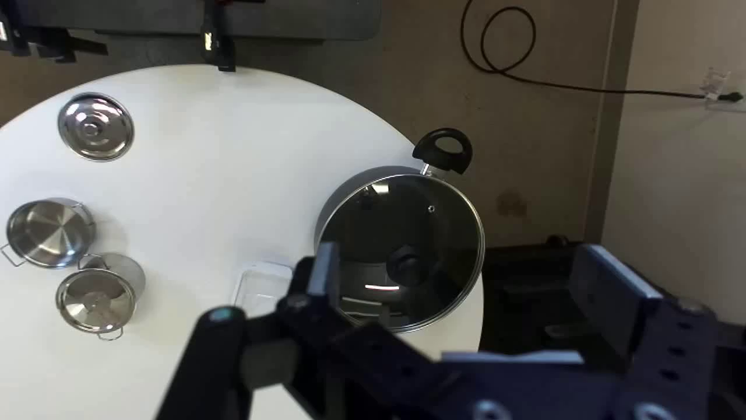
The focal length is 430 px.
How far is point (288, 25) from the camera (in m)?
0.52
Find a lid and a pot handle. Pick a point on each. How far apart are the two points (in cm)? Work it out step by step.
Lid: at (94, 121), depth: about 58.6 cm
Pot handle: at (446, 161), depth: about 58.1 cm
Difference across the image: about 48.4 cm
Depth difference = 58.6 - 58.1 = 0.5 cm
Straight-line distance = sqrt(difference across the image^2 + depth difference^2) = sqrt(48.4^2 + 0.5^2) = 48.4 cm
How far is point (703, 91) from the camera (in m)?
1.21
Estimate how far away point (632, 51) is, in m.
1.44
